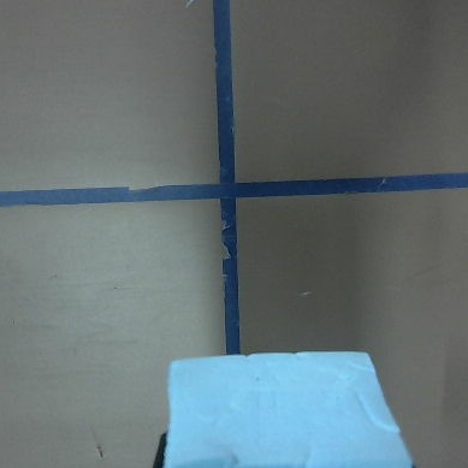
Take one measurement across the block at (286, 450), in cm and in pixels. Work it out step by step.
Real size ≈ 5.9 cm
Edge pixels: (166, 450), (406, 450)
Size in the image = 406 - 166 = 240 px
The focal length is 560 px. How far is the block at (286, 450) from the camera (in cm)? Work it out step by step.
Distance from the camera = focal length × real size / size in the image = 560 × 5.9 / 240 = 13.8 cm
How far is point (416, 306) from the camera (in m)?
0.386
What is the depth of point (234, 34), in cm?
33.5
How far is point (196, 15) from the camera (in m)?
0.331
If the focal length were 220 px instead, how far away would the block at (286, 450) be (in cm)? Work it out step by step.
Distance from the camera = focal length × real size / size in the image = 220 × 5.9 / 240 = 5.4 cm
